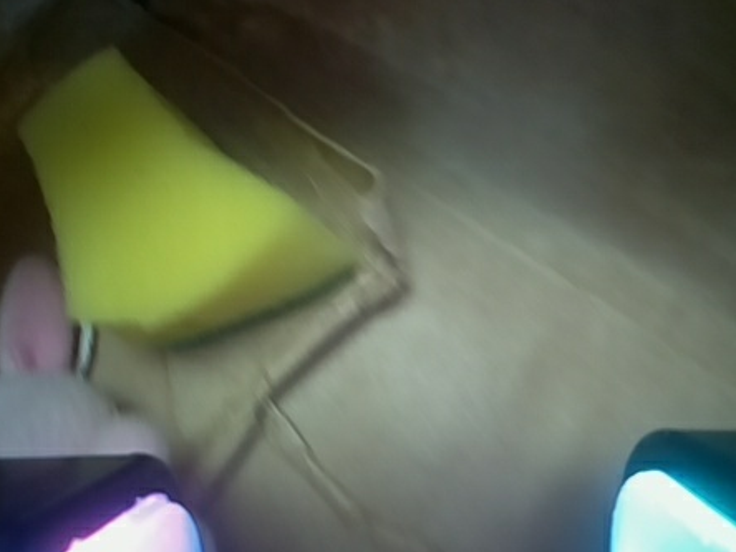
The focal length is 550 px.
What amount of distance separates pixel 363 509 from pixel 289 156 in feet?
0.250

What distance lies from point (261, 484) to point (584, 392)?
68 millimetres

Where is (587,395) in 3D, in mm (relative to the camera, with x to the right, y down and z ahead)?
(44, 24, 108)

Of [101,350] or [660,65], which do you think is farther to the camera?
[101,350]

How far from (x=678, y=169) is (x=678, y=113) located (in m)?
0.012

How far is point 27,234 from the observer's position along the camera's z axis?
0.413 feet

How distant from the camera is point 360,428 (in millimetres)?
110

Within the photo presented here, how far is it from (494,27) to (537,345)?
0.206ft

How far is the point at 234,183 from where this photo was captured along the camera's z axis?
93mm

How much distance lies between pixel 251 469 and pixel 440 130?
8.2 cm

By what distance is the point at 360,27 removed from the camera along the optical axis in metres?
0.120

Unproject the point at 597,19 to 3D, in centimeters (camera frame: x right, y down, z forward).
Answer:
(3.9, -4.4, 9.2)

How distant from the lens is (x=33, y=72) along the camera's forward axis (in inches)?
5.07

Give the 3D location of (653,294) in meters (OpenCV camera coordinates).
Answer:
(0.059, 0.004, 0.111)

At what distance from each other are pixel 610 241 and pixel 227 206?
77 mm

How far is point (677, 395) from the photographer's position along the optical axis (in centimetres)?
10.6

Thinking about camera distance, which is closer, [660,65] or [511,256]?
[660,65]

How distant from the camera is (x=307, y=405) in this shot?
4.39 inches

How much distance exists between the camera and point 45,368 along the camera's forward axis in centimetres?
11.0

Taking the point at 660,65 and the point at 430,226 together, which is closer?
the point at 660,65

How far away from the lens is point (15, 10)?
0.113 metres
